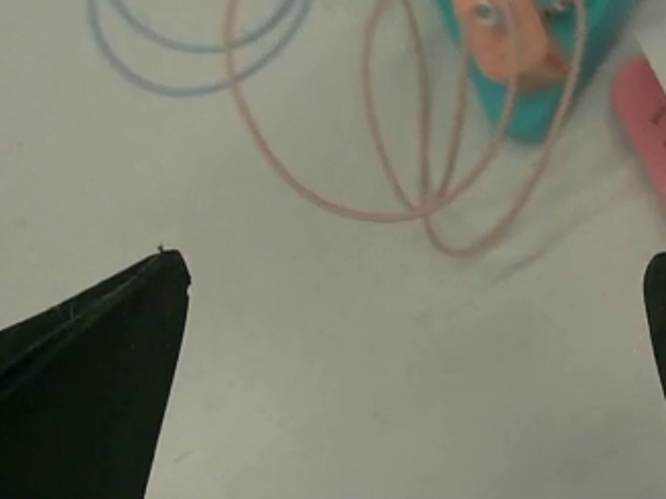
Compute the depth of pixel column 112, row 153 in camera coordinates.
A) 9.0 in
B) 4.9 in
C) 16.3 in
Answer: C)
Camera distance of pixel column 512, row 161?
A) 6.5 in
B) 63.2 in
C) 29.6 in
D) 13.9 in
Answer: D)
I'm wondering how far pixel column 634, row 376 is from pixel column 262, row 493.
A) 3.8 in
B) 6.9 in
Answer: B)
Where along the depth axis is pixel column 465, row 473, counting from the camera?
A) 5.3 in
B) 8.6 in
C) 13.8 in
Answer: C)
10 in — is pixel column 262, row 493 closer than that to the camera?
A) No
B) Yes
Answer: A)
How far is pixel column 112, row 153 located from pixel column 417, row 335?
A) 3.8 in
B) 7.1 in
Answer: B)
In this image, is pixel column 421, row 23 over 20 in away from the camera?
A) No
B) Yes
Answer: A)
